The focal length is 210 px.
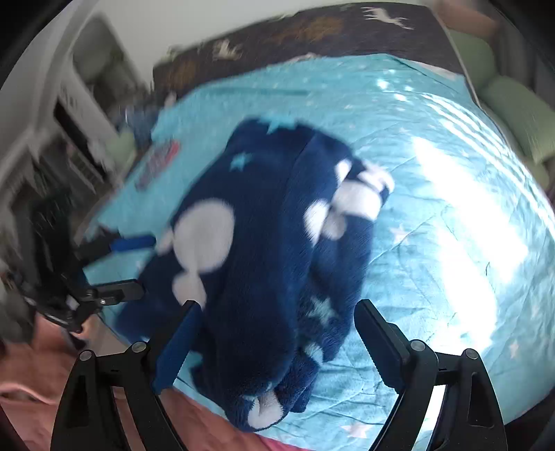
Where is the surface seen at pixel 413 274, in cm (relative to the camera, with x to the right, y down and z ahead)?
(12.6, 2.8, 17.3)

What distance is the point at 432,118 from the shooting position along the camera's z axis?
26.2cm

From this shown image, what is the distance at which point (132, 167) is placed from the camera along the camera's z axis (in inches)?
36.96

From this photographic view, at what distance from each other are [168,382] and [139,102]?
1.549 meters

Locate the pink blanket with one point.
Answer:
(207,430)

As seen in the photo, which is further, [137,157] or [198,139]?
[137,157]

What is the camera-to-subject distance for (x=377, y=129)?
0.864 ft

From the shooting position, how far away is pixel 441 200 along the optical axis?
17.5cm

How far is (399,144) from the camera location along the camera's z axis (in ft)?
0.761

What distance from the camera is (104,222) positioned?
2.159 ft

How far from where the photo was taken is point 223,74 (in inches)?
34.70

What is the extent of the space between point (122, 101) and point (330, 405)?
13.256 feet

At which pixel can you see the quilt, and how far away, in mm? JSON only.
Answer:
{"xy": [434, 243], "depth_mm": 176}

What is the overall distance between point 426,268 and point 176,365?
8.29 inches

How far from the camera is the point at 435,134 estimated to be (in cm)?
23.4

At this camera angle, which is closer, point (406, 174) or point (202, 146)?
point (406, 174)

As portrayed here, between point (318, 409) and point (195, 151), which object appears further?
point (195, 151)

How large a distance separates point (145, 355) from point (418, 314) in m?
0.199

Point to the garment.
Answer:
(264,277)

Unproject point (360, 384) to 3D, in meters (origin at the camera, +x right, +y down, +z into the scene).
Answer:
(0.075, 0.129, 0.156)
